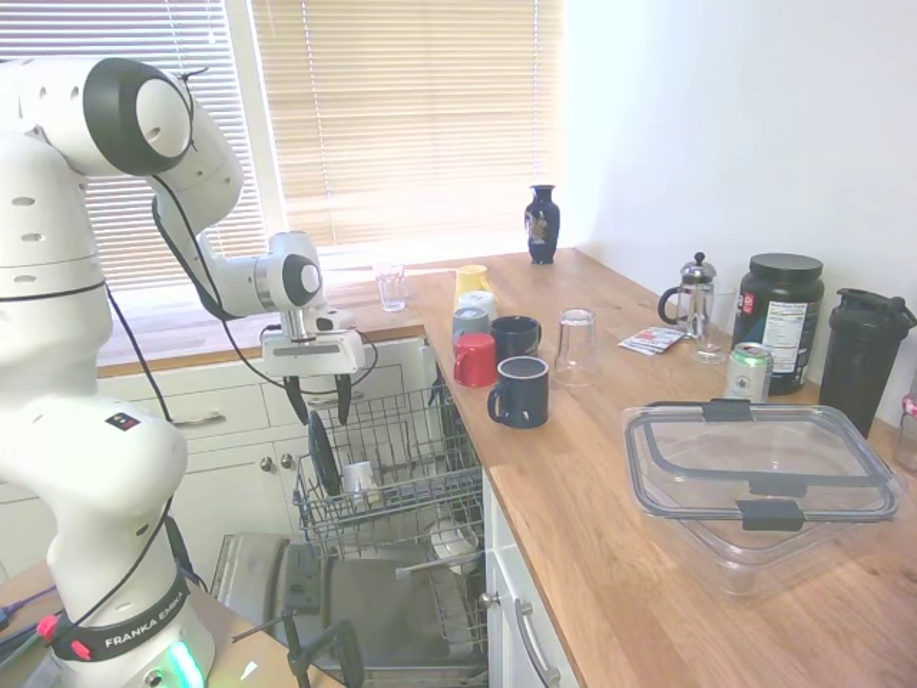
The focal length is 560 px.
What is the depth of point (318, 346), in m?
1.011
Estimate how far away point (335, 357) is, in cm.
100.1
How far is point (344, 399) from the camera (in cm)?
103.2
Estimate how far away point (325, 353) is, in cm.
100.6
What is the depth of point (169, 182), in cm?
66.2
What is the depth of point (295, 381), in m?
1.052
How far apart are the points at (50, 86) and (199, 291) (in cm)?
41.4
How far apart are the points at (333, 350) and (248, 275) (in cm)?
19.8
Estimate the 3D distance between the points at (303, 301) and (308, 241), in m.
0.131
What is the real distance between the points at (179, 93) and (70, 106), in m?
0.093
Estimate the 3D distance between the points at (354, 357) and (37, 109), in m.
0.573
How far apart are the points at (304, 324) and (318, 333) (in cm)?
2.9
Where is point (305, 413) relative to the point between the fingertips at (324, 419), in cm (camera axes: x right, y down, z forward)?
-3.9, -0.9, 1.4
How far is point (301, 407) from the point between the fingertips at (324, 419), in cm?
4.9
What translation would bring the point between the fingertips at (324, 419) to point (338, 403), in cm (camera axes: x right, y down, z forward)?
3.4, -3.3, -3.2
